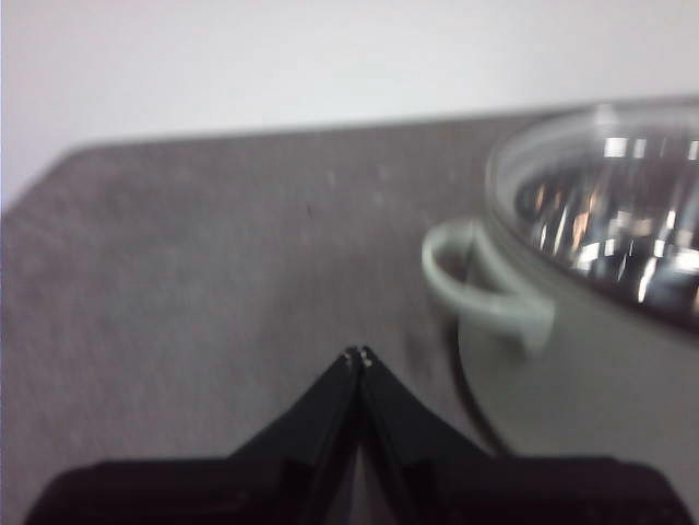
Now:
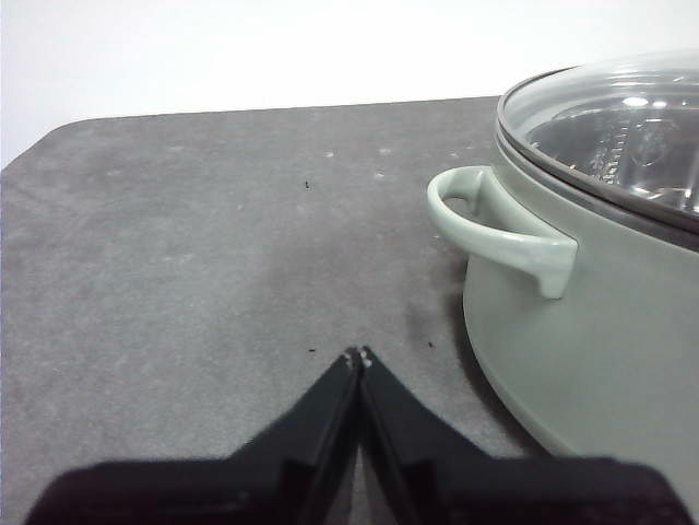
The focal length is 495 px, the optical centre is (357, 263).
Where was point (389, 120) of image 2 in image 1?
[388, 142]
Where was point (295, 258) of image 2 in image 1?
[298, 288]
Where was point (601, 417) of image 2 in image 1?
hidden
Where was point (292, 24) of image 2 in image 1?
[294, 48]
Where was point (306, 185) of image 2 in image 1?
[308, 210]
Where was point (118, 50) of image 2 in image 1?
[126, 74]
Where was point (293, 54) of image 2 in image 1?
[295, 76]
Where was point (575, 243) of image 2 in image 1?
[550, 309]
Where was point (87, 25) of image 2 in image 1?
[96, 50]
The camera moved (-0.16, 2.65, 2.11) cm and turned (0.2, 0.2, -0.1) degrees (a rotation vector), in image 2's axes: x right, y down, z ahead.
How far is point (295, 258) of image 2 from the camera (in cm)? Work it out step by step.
Same point in image 1: (298, 288)
Lens distortion: small
Without the rotation = (298, 288) rotated by (-0.2, -0.2, 0.1) degrees = (296, 290)
Shift in y = 290 - 258 = 32 px
Pixels from centre = 290 - 263 = 27 px
Depth = (focal length * move down - pixels from centre * move ahead) / shift = (495 * 2.65 - 27 * 2.11) / 32 = (1311.75 - 56.97) / 32 = 1254.78 / 32 = 39.2 cm
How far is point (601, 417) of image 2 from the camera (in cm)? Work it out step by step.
Same point in image 1: hidden, so can't triangulate
Estimated depth ≈ 19.3 cm
